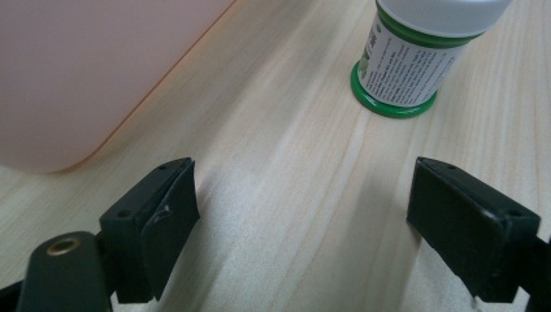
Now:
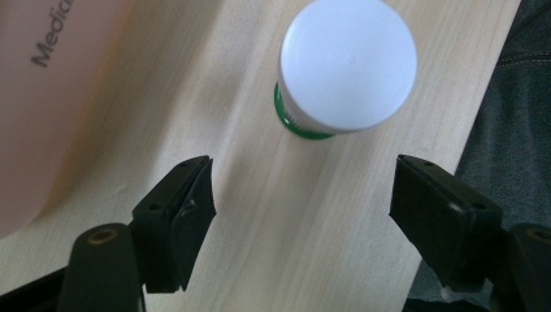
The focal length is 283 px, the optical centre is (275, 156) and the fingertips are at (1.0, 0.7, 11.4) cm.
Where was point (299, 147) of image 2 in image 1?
[380, 125]
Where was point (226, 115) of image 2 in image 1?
[301, 93]
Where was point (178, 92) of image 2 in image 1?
[256, 73]
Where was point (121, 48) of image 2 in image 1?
[211, 41]
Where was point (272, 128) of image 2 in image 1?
[349, 106]
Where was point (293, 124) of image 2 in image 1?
[372, 100]
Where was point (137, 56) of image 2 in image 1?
[223, 46]
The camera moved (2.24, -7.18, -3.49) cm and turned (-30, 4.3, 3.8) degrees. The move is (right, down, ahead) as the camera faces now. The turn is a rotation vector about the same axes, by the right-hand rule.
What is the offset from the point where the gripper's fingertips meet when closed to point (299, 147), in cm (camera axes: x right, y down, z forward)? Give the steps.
In image 1: (380, 125)
Lens distortion: small
Corrected for the turn = (380, 125) rotated by (30, -4.3, -3.8) degrees = (369, -56)
Shift in y = -56 - 147 = -203 px
Pixels from centre = -56 - 156 = -212 px
Depth = (focal length * move down - pixels from centre * move ahead) / shift = (283 * (-7.18) - (-212) * (-3.49)) / (-203) = (-2031.94 - 739.88) / (-203) = -2771.82 / (-203) = 13.7 cm
Right of the camera = (x - centre x) * depth / focal length = (299 - 275) * 13.7 / 283 = 1.2 cm
Down from the camera = (y - centre y) * depth / focal length = (147 - 156) * 13.7 / 283 = -0.4 cm
From the fingertips = (right, down, depth) - fingertips = (1.2, -0.4, 13.7) - (1.0, 0.7, 11.4) = (0.2, -1.1, 2.3) cm
Between the fingers? no
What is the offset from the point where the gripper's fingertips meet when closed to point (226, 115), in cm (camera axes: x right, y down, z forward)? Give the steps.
In image 1: (301, 93)
Lens distortion: small
Corrected for the turn = (301, 93) rotated by (30, -4.3, -3.8) degrees = (272, -105)
Shift in y = -105 - 115 = -220 px
Pixels from centre = -105 - 156 = -261 px
Depth = (focal length * move down - pixels from centre * move ahead) / shift = (283 * (-7.18) - (-261) * (-3.49)) / (-220) = (-2031.94 - 910.89) / (-220) = -2942.83 / (-220) = 13.4 cm
Right of the camera = (x - centre x) * depth / focal length = (226 - 275) * 13.4 / 283 = -2.3 cm
Down from the camera = (y - centre y) * depth / focal length = (115 - 156) * 13.4 / 283 = -1.9 cm
From the fingertips = (right, down, depth) - fingertips = (-2.3, -1.9, 13.4) - (1.0, 0.7, 11.4) = (-3.3, -2.6, 2.0) cm
Between the fingers? no
